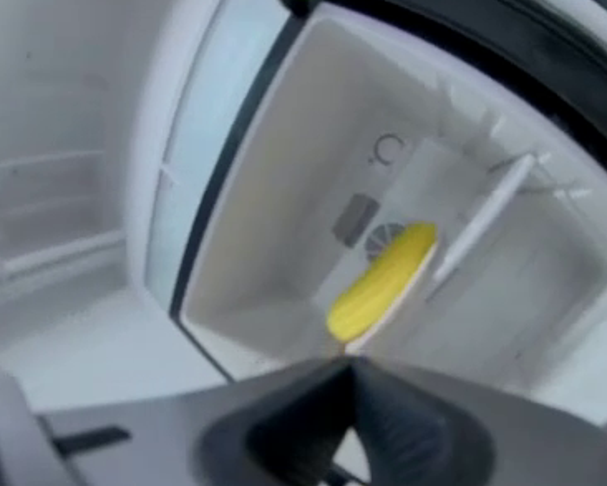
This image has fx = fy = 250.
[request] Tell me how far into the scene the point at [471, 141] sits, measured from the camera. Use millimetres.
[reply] 199
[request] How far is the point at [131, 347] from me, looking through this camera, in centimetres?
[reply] 163.6
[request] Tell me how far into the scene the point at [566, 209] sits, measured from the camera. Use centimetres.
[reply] 14.8
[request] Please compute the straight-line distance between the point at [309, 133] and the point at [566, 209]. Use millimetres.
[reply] 260
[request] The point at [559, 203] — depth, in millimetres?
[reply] 150
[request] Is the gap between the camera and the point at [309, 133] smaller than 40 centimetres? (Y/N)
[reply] Y
